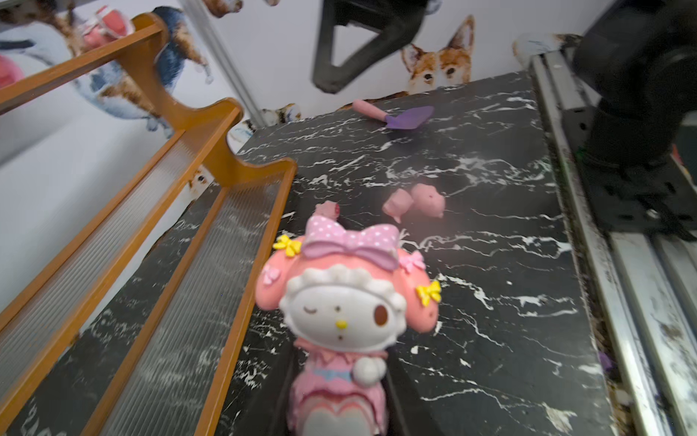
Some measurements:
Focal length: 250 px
The depth of the purple scoop @ column 408, row 117 is 49 cm.
The distance between the lens and the surface at column 311, row 417 is 6 cm.
Ranking the surface at column 396, row 123 and the doll figurine @ column 343, row 305 by depth, the farther comes out as the surface at column 396, row 123.
